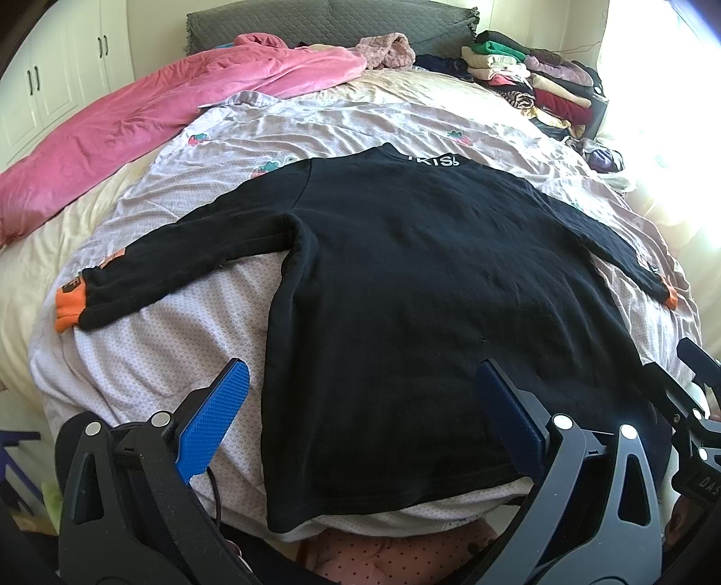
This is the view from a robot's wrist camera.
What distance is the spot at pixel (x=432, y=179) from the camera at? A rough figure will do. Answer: About 36 centimeters
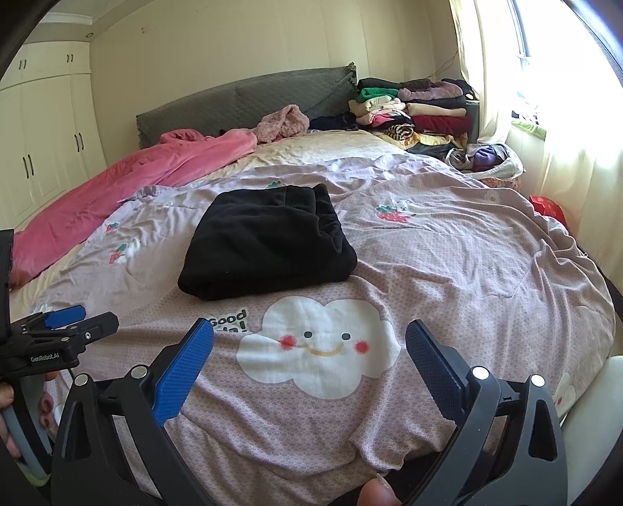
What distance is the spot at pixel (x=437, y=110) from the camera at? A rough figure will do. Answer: About 132 centimeters
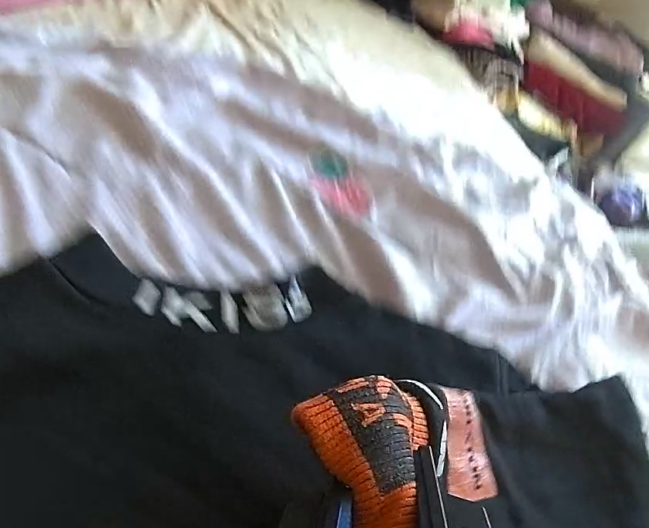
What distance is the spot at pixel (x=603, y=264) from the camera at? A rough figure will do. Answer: About 52 centimeters
